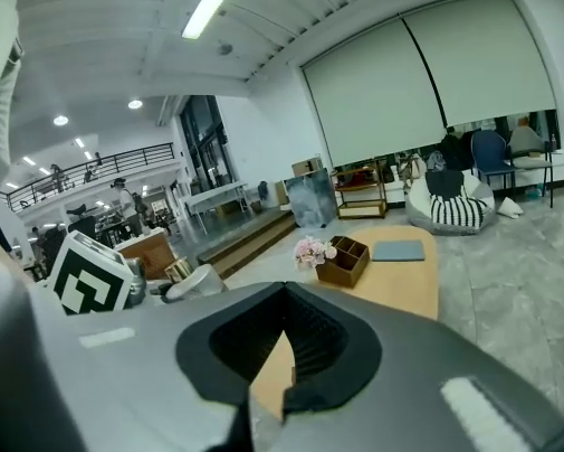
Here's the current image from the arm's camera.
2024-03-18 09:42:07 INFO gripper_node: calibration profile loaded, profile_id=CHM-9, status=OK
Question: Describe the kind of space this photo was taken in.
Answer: It is a large, high-ceilinged indoor room with a grey tiled floor and an upper level behind a railing.

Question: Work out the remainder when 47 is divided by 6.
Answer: The remainder is 5.

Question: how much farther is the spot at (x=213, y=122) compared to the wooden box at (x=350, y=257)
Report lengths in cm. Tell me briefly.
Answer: About 381 cm further away.

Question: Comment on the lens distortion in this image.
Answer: Strong wide-angle, fisheye-like curving.

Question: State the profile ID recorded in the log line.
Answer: The profile ID in the log line is CHM-9.

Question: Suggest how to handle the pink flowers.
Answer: Gently, without crushing the petals.

